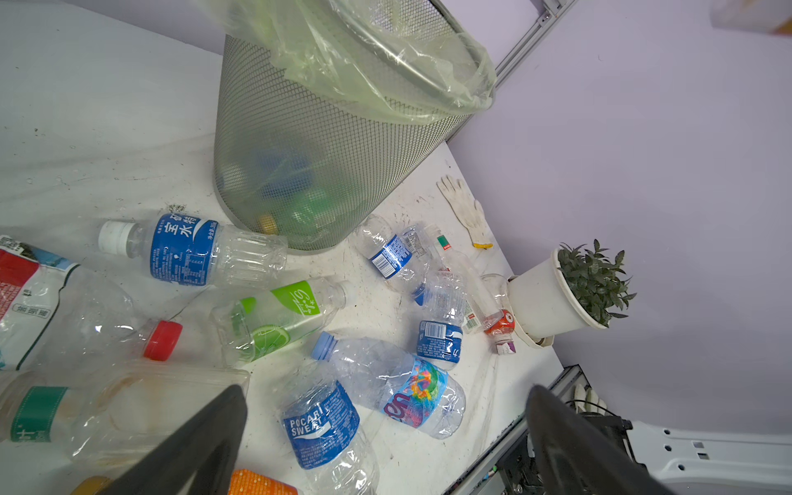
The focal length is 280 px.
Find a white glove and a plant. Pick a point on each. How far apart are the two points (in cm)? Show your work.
White glove: pixel (468, 210), depth ≈ 73.9 cm
Plant: pixel (590, 272), depth ≈ 53.5 cm
Gap across the image ≈ 22.0 cm
Depth gap = 73.9 - 53.5 = 20.4 cm
Straight-line distance = sqrt(gap across the image^2 + depth gap^2) = sqrt(22.0^2 + 20.4^2) = 30.0 cm
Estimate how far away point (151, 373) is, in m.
0.217
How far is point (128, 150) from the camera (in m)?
0.330
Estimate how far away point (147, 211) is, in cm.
31.2
